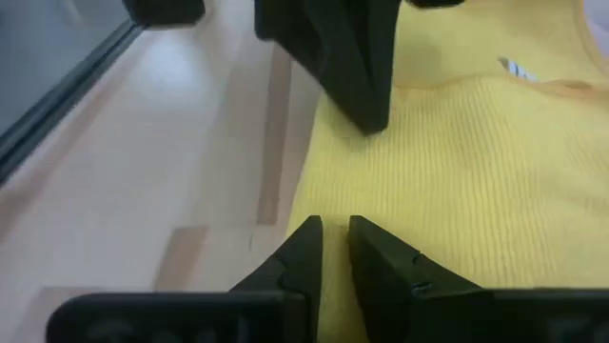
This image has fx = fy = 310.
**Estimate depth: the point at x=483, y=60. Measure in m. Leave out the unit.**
0.184

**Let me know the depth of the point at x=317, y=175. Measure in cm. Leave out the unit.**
13.6

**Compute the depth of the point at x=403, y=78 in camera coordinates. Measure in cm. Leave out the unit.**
17.1

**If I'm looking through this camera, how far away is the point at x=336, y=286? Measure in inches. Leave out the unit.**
3.9

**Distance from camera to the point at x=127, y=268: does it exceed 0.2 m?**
no

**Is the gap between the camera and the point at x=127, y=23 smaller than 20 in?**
yes

